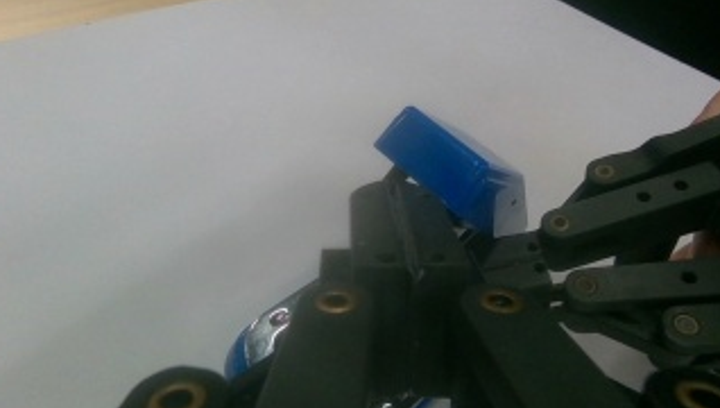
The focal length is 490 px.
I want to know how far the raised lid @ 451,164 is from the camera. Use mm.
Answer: 112 mm
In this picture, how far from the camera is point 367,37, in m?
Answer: 0.343 m
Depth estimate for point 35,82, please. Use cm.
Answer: 23.1 cm
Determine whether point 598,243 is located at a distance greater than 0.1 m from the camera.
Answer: yes
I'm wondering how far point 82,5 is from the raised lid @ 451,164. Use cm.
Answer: 32.4 cm
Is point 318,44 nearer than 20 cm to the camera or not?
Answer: no
